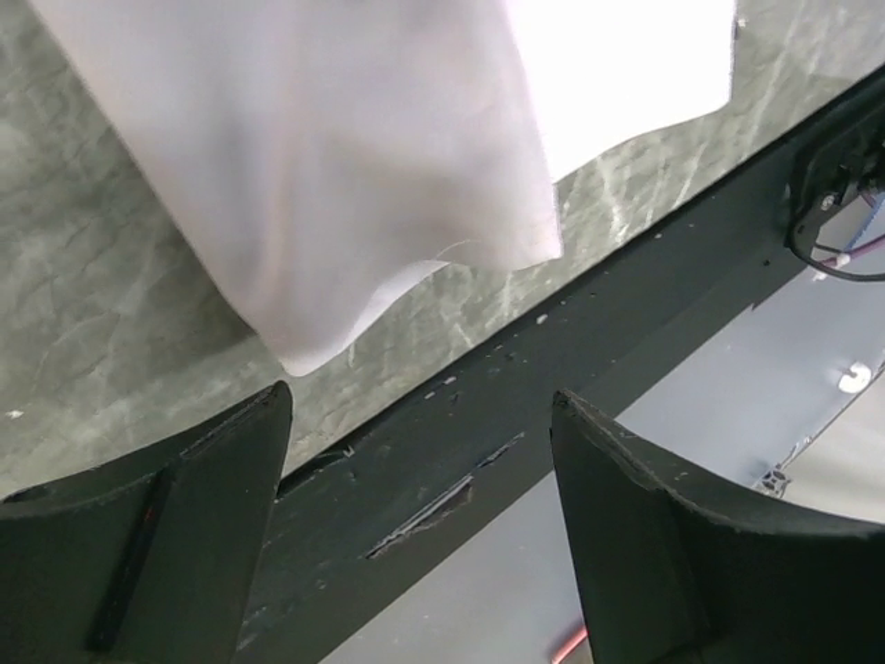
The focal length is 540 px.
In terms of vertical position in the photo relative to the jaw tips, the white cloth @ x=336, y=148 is further up.
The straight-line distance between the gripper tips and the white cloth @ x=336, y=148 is 7 cm.
